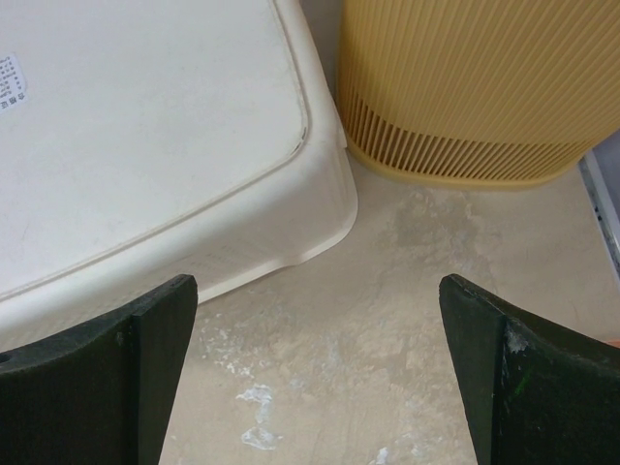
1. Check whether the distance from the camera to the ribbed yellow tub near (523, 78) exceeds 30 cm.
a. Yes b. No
b.
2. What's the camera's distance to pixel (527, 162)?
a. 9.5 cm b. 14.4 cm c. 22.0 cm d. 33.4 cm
d.
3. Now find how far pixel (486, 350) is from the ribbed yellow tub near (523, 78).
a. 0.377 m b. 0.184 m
b.
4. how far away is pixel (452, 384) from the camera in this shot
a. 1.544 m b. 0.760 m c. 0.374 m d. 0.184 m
c.
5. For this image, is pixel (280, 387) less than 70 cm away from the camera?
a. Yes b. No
a.
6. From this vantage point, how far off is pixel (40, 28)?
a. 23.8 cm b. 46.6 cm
a.
